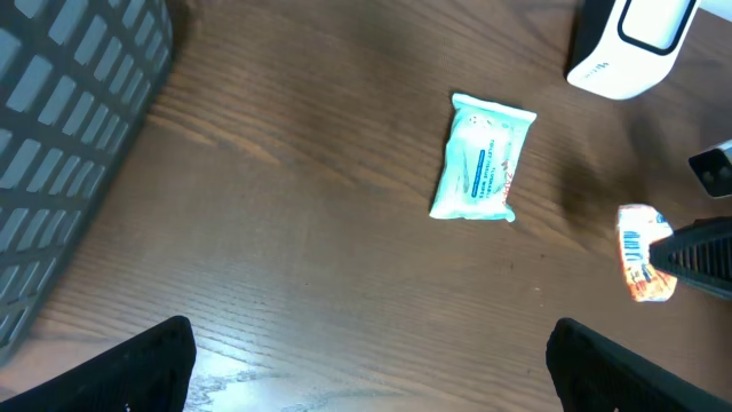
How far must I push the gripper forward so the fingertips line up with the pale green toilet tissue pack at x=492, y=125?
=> 29.4 centimetres
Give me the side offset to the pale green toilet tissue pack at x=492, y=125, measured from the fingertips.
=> Right: 12.2 centimetres
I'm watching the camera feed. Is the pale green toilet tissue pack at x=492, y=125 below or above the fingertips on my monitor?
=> Above
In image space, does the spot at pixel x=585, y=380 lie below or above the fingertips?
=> Below
